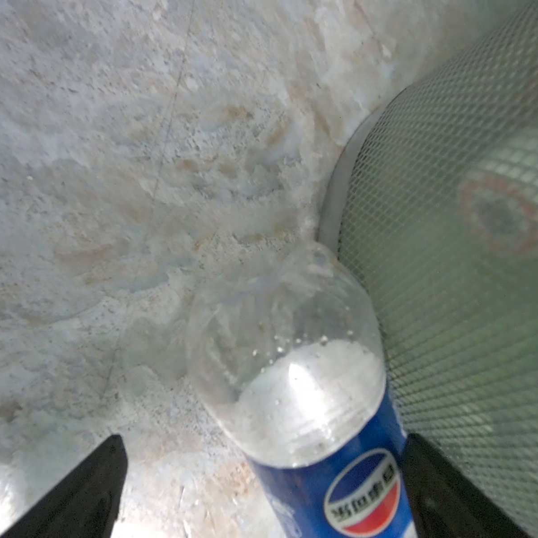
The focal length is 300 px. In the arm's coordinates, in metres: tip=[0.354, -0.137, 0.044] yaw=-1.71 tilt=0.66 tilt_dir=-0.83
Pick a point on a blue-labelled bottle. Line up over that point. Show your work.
Blue-labelled bottle: pixel (318, 408)
Going straight down, the gripper lands at: (254, 451)
Error right in the image ≈ 0.010 m
Error up in the image ≈ 0.018 m
Image right, in the arm's axes = (cos(yaw), sin(yaw)) = (cos(-1.71), sin(-1.71)) = (-0.139, -0.990)
Image up, in the arm's axes = (-sin(yaw), cos(yaw)) = (0.990, -0.139)
Move = error right × image right + error up × image up = 0.010 × (-0.139, -0.990) + 0.018 × (0.990, -0.139) = (0.016, -0.012) m
Target = tip + move = (0.354, -0.137) + (0.016, -0.012) = (0.370, -0.149) m
Length of the move = √(0.016² + (-0.012)²) = 0.02000 m
Lined up to begin with (within 0.02 m)? 0.02000 ≥ 0.02, so no
